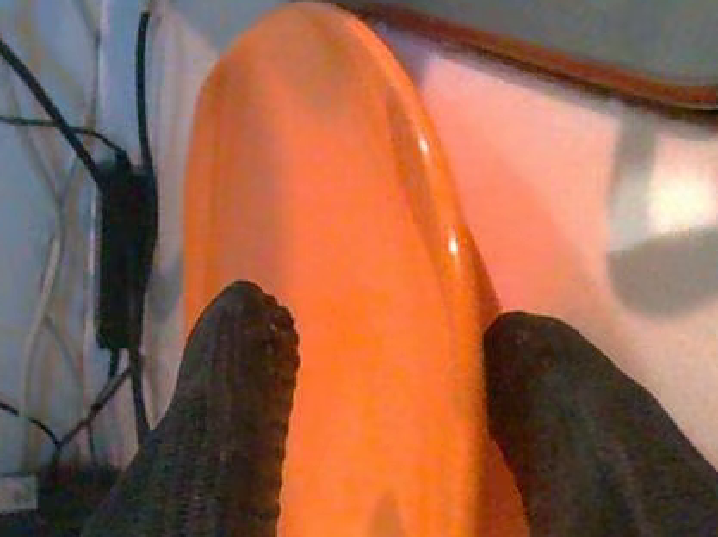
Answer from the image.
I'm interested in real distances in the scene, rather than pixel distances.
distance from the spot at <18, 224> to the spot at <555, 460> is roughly 49.0 cm
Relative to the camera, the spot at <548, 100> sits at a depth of 11.1 cm.
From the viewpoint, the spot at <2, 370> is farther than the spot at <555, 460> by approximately 45.5 cm.
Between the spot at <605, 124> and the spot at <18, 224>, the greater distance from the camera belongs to the spot at <18, 224>.
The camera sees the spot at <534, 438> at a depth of 8.6 cm.
